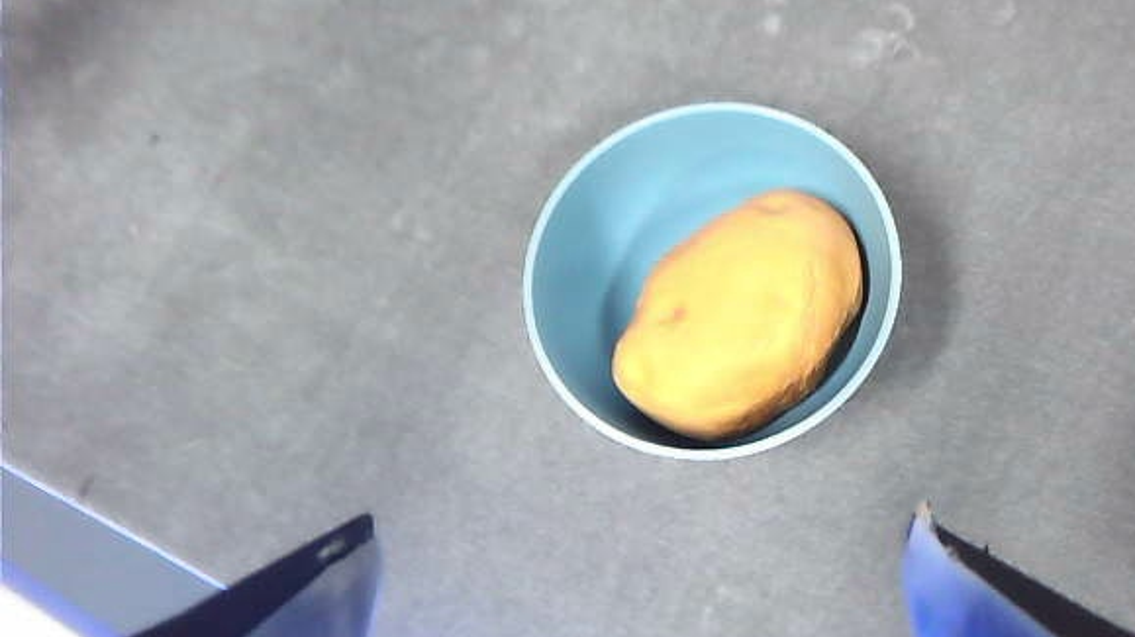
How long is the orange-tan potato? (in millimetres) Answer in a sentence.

The object referred to as the orange-tan potato is roughly 91 mm long.

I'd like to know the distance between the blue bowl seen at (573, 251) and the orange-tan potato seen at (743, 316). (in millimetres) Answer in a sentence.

The distance separating the blue bowl and the orange-tan potato is roughly 72 mm.

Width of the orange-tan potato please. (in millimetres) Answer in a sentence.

The orange-tan potato is approximately 64 mm in width.

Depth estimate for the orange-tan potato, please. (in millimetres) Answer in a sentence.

Along the camera's viewing axis, the orange-tan potato is 275 mm out.

